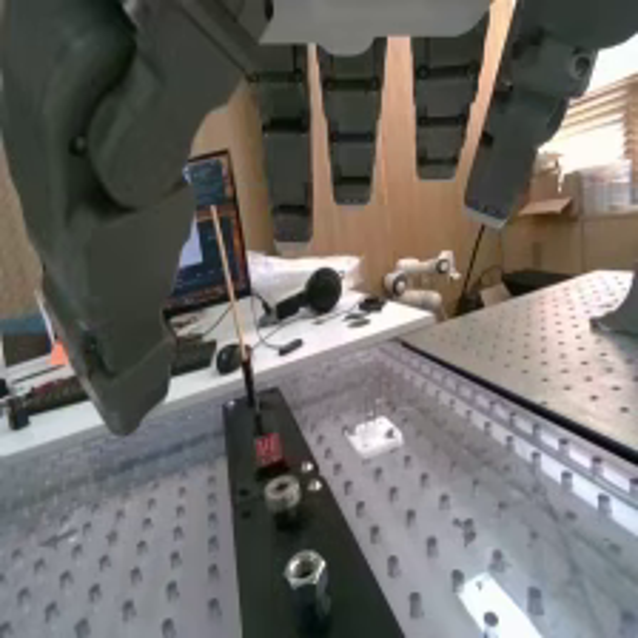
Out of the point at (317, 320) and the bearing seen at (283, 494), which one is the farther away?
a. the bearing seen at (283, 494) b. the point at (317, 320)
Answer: b.
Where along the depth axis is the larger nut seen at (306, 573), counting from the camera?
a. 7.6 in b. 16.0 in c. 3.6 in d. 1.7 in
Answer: a.
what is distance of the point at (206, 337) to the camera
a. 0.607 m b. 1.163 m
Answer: b.
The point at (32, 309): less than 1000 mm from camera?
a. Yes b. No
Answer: b.
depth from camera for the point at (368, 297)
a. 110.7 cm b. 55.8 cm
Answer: a.
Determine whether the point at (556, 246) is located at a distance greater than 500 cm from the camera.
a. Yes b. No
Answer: b.
